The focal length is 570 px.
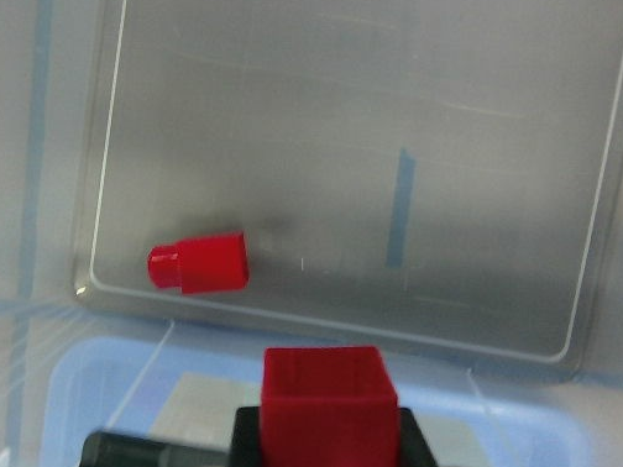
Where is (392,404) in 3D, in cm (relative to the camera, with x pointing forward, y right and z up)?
(13.2, 1.9, -3.9)

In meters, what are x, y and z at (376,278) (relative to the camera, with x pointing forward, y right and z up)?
(0.360, 0.041, -0.028)

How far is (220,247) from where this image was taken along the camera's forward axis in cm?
32.4

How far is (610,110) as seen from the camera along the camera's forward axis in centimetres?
35.3

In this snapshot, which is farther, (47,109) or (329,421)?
(47,109)

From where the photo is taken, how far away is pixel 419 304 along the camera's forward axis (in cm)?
36.2

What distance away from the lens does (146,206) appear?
1.162 ft

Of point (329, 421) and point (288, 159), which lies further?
point (288, 159)

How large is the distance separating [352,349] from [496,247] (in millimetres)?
231

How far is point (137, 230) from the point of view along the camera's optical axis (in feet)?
1.17

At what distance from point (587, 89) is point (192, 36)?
242 millimetres

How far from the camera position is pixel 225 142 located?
351 millimetres

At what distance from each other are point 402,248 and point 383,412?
233 millimetres

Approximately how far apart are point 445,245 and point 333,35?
14.6 cm

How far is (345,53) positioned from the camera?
0.35 m

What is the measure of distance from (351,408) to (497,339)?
258 mm

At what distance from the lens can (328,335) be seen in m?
0.36

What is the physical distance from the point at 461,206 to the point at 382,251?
5.6cm

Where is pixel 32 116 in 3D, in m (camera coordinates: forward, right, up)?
(0.349, -0.174, 0.073)

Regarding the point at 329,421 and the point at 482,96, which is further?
the point at 482,96

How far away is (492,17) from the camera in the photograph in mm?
347
